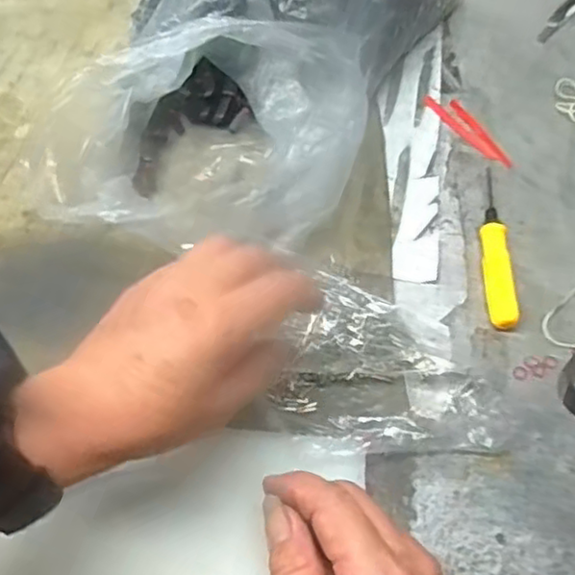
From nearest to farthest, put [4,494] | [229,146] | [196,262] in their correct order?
[4,494], [196,262], [229,146]

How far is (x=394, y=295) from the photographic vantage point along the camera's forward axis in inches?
16.08

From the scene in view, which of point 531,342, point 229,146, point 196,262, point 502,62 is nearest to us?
point 196,262

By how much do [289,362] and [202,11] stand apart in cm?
24.5

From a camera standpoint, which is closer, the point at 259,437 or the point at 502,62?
the point at 259,437

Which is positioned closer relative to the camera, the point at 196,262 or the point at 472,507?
the point at 196,262

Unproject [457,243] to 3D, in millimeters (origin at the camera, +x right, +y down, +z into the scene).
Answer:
(106, -28, 430)

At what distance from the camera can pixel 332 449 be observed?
0.34 meters

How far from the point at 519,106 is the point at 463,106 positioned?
0.04 m

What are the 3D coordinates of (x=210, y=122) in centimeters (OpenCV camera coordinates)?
(-5.8, -12.2, 48.2)

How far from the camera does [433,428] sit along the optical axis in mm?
357

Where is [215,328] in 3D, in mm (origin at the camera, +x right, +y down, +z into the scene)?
(-28, 16, 255)

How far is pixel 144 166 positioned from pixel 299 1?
0.17m

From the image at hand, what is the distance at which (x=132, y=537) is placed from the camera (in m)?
0.32

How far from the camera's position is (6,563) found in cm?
31.0

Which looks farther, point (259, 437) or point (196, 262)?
point (259, 437)

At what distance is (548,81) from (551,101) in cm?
2.1

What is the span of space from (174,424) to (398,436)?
0.472 feet

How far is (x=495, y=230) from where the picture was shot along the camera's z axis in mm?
422

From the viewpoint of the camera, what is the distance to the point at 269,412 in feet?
1.11

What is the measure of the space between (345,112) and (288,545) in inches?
10.16

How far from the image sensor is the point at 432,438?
0.35m

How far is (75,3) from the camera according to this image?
578 mm
